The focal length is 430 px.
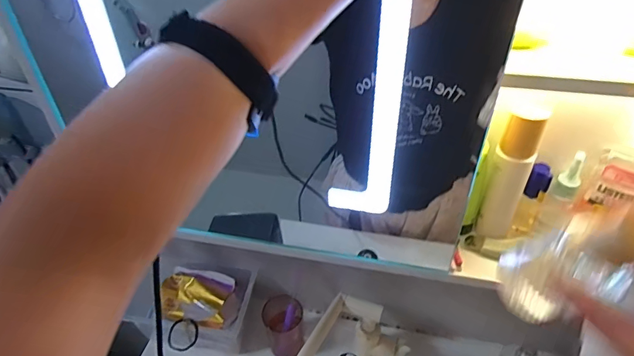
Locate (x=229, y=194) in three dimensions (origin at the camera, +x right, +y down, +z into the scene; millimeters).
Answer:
(-226, 43, 1103)

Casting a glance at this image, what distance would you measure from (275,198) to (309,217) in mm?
117

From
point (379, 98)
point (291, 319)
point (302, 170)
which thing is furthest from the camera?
point (302, 170)

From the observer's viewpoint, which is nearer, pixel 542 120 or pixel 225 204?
pixel 542 120

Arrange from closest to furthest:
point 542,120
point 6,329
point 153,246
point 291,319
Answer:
point 6,329 → point 153,246 → point 542,120 → point 291,319

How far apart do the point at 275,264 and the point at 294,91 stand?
1.397 ft

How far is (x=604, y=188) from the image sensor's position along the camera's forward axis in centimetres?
47.2

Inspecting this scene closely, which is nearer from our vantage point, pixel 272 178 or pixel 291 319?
pixel 291 319

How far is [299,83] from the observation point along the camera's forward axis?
992 millimetres

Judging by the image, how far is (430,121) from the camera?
2.646ft

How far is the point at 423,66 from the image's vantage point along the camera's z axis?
76.1cm

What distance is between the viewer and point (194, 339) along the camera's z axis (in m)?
0.70

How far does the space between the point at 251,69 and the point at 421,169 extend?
677 millimetres

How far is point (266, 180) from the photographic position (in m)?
1.15

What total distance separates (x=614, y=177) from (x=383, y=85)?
0.926 feet

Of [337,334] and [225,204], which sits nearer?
[337,334]

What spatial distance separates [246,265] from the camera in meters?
0.77

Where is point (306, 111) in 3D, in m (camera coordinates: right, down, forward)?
(-0.026, -0.160, 1.033)

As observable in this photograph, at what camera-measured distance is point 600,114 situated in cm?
45.3

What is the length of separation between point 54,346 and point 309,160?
906mm

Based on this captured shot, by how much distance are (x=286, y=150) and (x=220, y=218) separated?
8.94 inches

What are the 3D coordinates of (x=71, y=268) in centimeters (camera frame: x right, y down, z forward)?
(-10.9, 4.0, 19.1)

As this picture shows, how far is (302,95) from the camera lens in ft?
3.31
